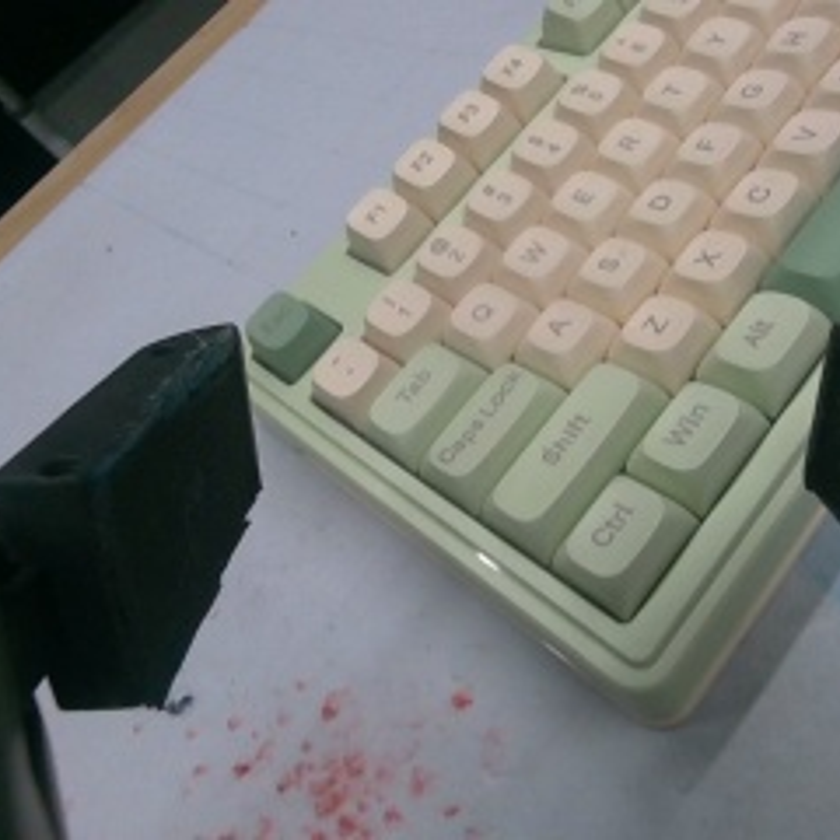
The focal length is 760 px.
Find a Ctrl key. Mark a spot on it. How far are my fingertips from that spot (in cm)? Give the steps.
Where the fingertips would meet: pixel (528, 388), depth ≈ 10.8 cm
Ctrl key: pixel (635, 530), depth ≈ 13.3 cm
Ahead = object depth - fingertip depth = 13.3 - 10.8 = 2.5 cm
Right of the fingertips ≈ 2.0 cm
Down from the fingertips ≈ 2.4 cm
Distance = √(ahead² + right² + down²) = √(2.5² + 2.0² + 2.4²) = 4.0 cm
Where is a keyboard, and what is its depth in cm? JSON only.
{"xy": [712, 176], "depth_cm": 16.9}
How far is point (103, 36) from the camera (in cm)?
144.2
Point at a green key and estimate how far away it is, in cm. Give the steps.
Position in the image: (288, 330)
Opposite edges: (264, 361), (311, 305)
Size in pixels = √((311 - 264)² + (361 - 305)²) = 73 px
Real size ≈ 1.8 cm
Depth = focal length × real size / size in pixels = 760 × 1.8 / 73 = 18.7 cm
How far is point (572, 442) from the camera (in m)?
0.146
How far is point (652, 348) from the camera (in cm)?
14.9
